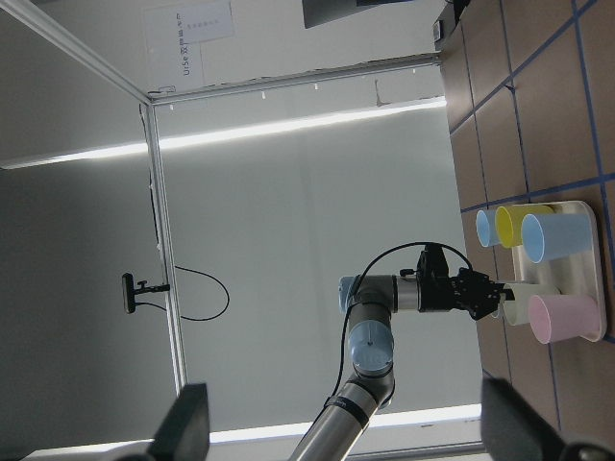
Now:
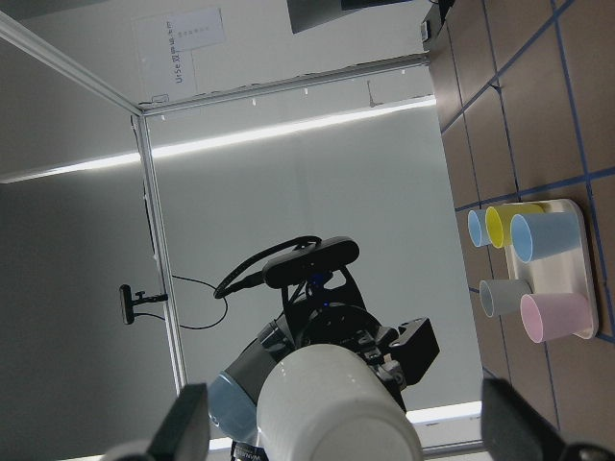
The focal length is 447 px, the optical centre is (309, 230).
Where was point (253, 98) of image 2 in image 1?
[262, 91]
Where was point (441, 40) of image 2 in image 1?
[454, 40]
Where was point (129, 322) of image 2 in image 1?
[130, 311]
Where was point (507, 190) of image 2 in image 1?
[517, 191]
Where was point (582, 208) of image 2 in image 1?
[595, 210]
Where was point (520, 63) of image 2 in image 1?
[536, 64]
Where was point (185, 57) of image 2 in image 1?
[194, 49]
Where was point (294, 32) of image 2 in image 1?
[307, 26]
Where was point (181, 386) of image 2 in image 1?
[180, 380]
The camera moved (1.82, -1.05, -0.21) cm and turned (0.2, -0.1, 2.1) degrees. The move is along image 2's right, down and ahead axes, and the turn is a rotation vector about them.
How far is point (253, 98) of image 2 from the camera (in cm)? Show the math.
In image 1: (262, 91)
Lens distortion: small
Without the rotation = (262, 91) rotated by (-0.2, 0.1, -2.1) degrees = (258, 95)
Shift in x = 258 − 253 = 5 px, too small to triangulate
Depth ≈ 147.1 cm
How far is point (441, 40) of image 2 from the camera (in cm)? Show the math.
In image 1: (454, 40)
Lens distortion: small
Without the rotation = (454, 40) rotated by (-0.2, 0.1, -2.1) degrees = (448, 37)
Shift in x = 448 − 441 = 7 px, too small to triangulate
Depth ≈ 119.3 cm
